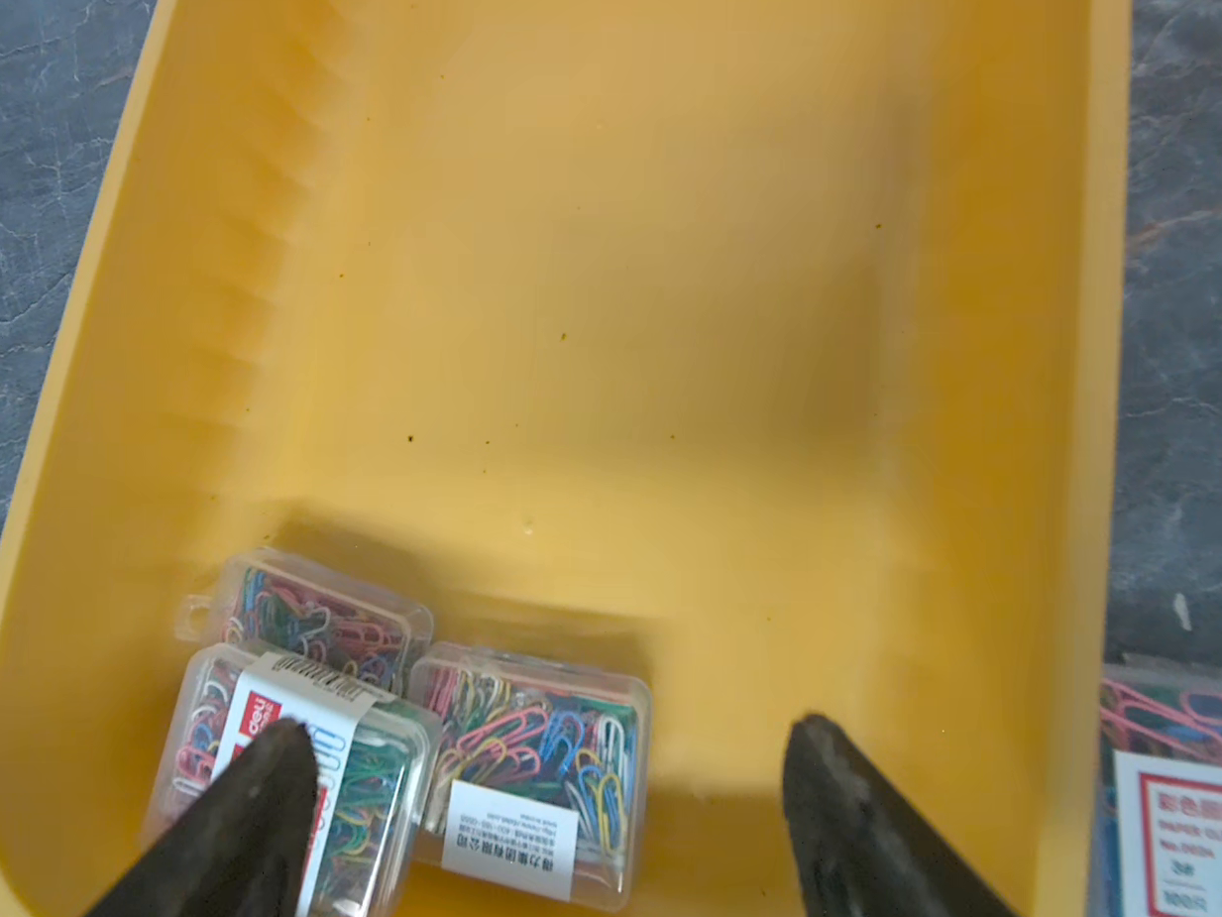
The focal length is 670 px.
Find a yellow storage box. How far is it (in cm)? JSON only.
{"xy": [647, 241], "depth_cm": 22.4}
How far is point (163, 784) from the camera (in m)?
0.180
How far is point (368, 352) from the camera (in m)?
0.238
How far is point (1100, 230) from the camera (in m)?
0.134
